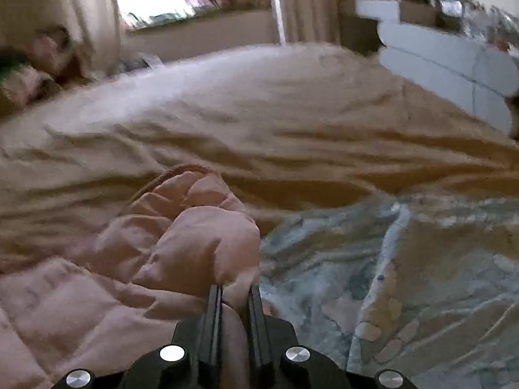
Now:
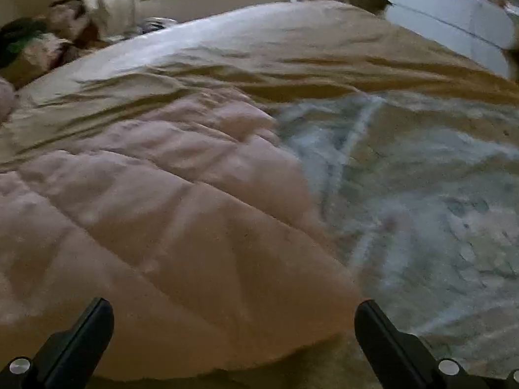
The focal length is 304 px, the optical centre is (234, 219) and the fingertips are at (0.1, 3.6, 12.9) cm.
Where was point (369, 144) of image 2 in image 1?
[393, 294]
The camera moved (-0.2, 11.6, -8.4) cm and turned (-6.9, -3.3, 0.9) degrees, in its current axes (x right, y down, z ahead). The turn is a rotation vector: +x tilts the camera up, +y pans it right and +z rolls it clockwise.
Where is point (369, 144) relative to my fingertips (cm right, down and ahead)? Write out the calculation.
Match in image 1: (393, 294)
Lens distortion: too large to triangulate
Depth by eye ≈ 30.6 cm
Right of the camera ≈ 15.0 cm
Down from the camera ≈ -8.4 cm
From the fingertips = (right, down, depth) − fingertips = (15.0, -8.4, 30.6) − (0.1, 3.6, 12.9) = (14.9, -12.0, 17.7) cm
If I closed now, would that point be between the fingertips? no
